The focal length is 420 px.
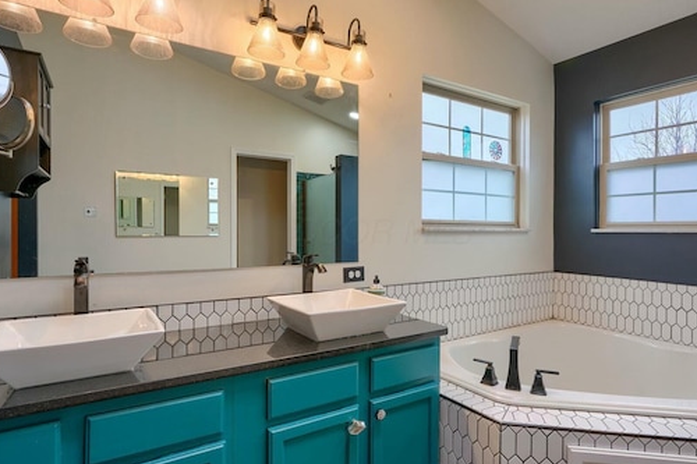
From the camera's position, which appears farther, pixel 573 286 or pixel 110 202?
pixel 573 286

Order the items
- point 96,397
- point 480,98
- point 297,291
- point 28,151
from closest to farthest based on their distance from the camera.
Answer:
point 96,397 < point 28,151 < point 297,291 < point 480,98

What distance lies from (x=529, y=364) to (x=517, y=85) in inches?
78.1

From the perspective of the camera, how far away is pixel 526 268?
3.09 metres

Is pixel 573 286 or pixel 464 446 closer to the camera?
pixel 464 446

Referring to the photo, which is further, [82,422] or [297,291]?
[297,291]

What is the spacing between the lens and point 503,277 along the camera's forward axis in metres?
2.96

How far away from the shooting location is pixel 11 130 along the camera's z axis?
162 centimetres

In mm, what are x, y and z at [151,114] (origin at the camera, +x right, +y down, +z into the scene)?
(-831, -498, 1878)

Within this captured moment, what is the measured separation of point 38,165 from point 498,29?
278 centimetres

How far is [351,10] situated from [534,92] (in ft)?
5.19

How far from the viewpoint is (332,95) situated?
228 cm

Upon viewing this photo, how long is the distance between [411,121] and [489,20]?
1.06m

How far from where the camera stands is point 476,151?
2943mm

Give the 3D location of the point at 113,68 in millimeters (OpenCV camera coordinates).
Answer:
(-943, -661, 1802)

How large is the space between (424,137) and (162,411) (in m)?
2.08

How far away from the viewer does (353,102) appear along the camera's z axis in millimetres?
2341

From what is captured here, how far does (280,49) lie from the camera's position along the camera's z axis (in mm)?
2012

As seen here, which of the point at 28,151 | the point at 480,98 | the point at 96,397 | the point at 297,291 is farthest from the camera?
the point at 480,98

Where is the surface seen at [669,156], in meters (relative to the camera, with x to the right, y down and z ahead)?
(2.10, -0.49, 2.60)

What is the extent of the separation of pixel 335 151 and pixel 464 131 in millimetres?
1098

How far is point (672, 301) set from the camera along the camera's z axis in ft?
8.25

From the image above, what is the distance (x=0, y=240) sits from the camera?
164 centimetres
